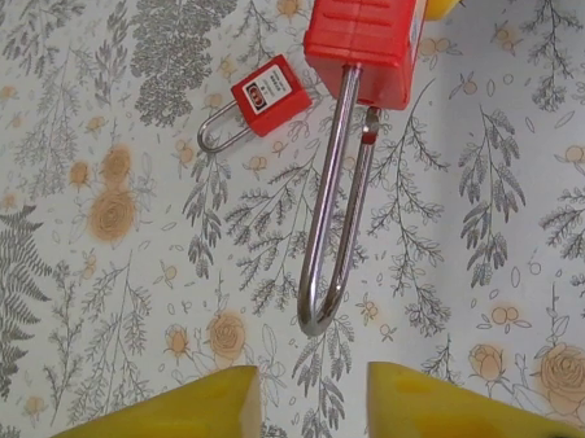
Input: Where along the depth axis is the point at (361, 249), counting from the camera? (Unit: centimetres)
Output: It's roughly 31.5 cm from the lens.
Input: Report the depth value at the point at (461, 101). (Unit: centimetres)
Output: It's roughly 31.3 cm from the lens.
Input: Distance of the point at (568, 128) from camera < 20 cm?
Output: Nope.
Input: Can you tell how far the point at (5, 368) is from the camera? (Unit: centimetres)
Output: That's 40.3 cm.
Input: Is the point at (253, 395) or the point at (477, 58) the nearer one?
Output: Pretty sure it's the point at (253, 395).
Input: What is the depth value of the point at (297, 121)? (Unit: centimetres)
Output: Around 35.5 cm.
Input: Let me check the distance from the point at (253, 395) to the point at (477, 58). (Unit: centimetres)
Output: Around 29.1 cm, point to point.
